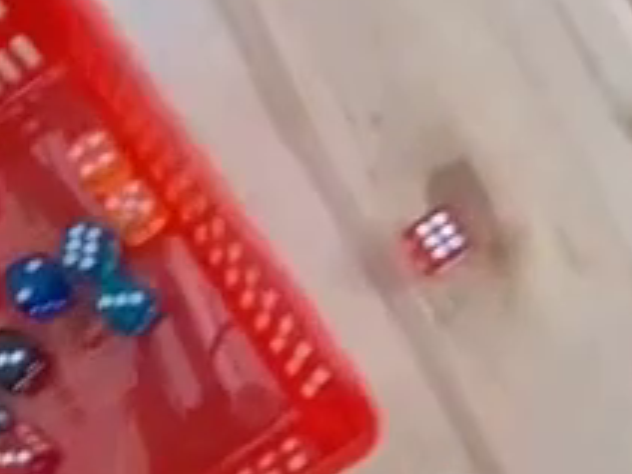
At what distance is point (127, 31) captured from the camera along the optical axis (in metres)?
0.288

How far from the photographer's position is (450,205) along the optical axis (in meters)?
0.275

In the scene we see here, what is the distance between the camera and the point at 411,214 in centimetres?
27.5

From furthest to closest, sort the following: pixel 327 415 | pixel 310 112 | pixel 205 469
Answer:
pixel 310 112 → pixel 205 469 → pixel 327 415

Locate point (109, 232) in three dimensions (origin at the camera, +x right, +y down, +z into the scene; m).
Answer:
(-0.056, -0.001, 0.262)

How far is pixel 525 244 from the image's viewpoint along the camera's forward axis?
0.273 meters

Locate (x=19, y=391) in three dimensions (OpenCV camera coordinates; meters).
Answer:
(-0.081, 0.042, 0.257)

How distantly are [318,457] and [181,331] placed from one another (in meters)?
0.070

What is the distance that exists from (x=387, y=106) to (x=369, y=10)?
28 millimetres

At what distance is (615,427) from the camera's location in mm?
263

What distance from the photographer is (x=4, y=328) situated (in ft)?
0.867

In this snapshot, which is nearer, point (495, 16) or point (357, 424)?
point (357, 424)

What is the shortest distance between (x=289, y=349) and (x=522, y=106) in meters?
0.098

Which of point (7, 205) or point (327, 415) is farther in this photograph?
point (7, 205)

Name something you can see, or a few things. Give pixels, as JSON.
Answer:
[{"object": "red mesh basket", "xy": [16, 286]}]

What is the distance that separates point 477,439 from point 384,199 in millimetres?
69

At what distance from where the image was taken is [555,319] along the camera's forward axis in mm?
269

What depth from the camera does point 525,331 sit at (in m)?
0.269
